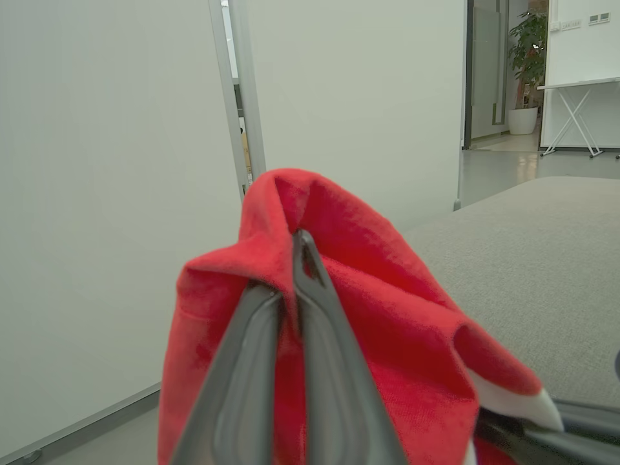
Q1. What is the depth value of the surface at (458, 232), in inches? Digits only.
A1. 28

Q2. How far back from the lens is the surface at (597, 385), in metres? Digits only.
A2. 0.35

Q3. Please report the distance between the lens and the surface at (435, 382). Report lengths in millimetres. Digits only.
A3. 89

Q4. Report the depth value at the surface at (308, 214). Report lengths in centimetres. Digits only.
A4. 11

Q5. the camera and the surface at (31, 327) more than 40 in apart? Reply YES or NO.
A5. NO.

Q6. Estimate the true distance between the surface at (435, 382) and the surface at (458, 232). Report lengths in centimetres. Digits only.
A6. 68

